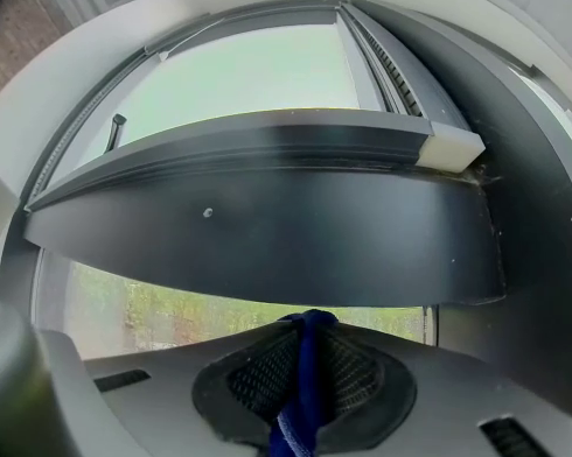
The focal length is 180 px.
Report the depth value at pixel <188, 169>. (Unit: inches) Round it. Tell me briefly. 4 inches.
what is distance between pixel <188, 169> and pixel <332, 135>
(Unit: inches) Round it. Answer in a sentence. I'd say 3 inches.
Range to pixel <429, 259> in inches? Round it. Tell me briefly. Estimated at 2 inches.
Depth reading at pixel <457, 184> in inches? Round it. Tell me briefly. Approximately 3 inches.
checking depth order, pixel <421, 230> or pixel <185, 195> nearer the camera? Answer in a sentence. The nearer one is pixel <421, 230>.
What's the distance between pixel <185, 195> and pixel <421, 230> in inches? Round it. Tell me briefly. approx 5 inches
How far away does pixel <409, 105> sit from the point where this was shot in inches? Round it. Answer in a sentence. That's 3 inches.
